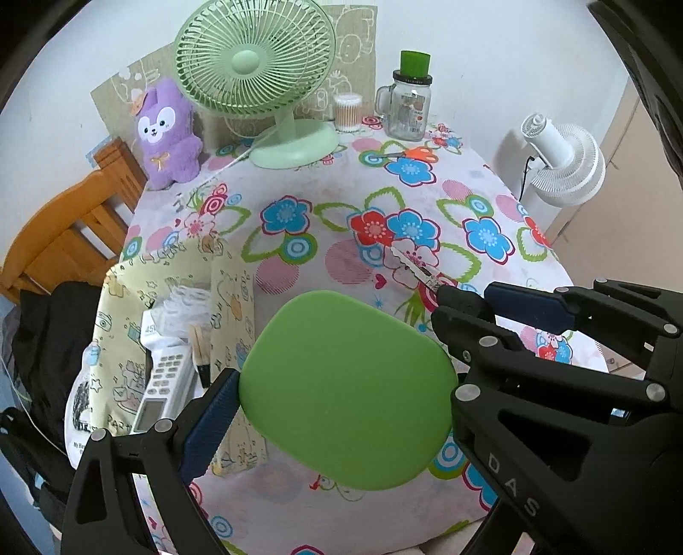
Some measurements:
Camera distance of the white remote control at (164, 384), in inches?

7.9

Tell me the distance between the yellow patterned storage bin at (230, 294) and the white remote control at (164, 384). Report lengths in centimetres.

11.7

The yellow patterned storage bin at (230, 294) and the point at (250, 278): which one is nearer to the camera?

yellow patterned storage bin at (230, 294)

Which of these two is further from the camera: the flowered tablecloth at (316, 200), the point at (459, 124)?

point at (459, 124)

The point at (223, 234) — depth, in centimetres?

34.2

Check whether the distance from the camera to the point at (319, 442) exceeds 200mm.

no

